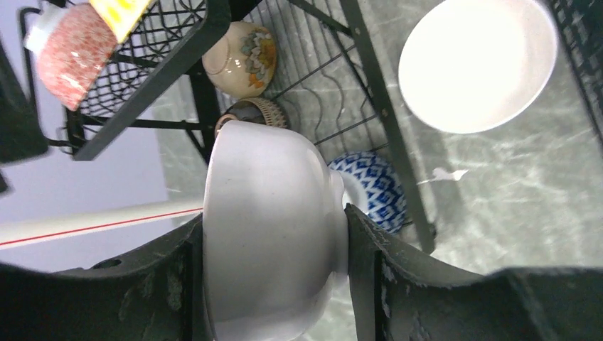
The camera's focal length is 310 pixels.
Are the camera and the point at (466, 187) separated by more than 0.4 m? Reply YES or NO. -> NO
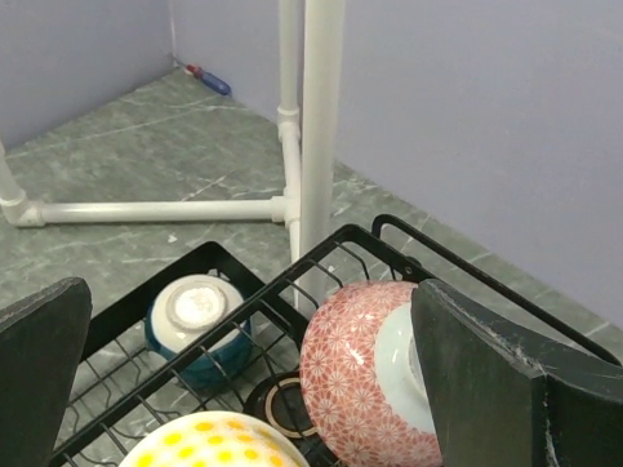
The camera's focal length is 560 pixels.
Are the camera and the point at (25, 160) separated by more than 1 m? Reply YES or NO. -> NO
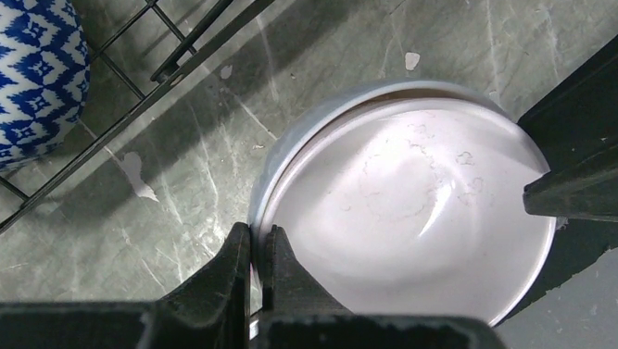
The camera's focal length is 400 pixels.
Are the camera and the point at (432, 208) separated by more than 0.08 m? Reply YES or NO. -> YES
